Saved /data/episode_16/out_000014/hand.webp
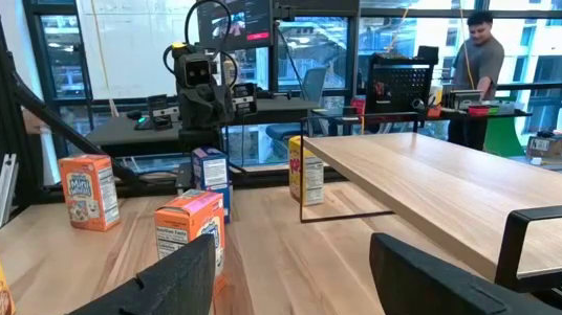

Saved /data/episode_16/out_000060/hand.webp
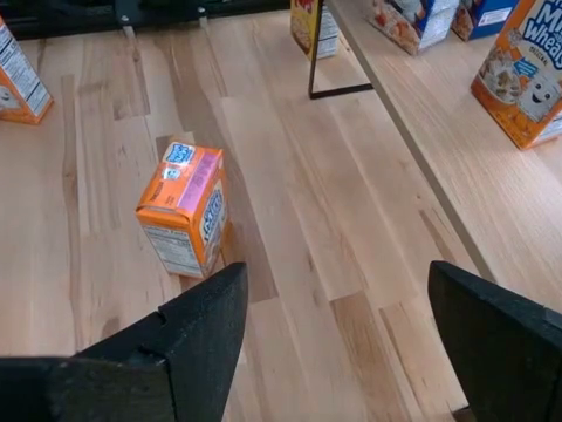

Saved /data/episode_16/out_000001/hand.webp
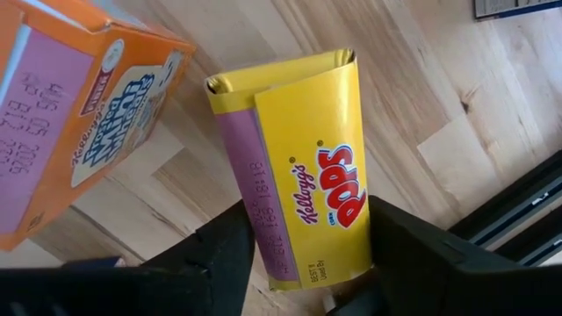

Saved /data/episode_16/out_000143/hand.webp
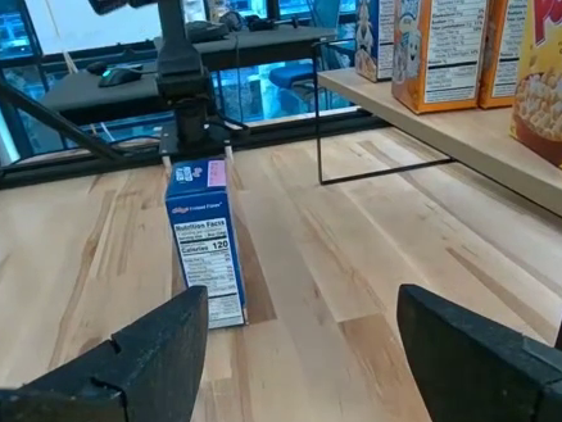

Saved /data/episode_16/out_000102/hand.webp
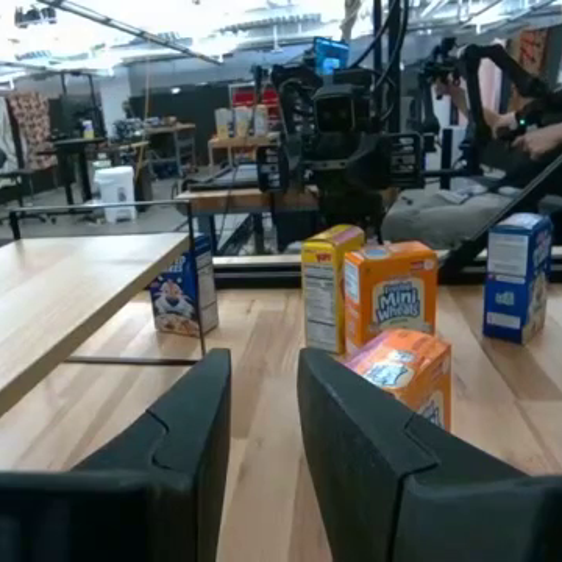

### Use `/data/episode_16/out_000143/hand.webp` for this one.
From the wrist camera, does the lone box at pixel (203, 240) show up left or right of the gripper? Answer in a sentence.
To line up with the lone box at pixel (203, 240), the gripper must shift left.

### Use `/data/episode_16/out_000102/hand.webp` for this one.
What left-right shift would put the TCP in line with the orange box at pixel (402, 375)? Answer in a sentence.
Centering the tool tip on the orange box at pixel (402, 375) calls for a sideways translation of 8.0 centimetres right.

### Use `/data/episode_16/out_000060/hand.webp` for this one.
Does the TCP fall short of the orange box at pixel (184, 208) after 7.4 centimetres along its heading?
yes

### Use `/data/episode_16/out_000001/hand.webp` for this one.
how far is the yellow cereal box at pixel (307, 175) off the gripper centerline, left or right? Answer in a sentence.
The left/right displacement of the yellow cereal box at pixel (307, 175) relative to the tool tip is 0.5 centimetres left.

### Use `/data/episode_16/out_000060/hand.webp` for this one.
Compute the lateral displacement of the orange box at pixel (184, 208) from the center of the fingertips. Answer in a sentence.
The lateral move that lines the hand up with the orange box at pixel (184, 208) is 9.8 centimetres left.

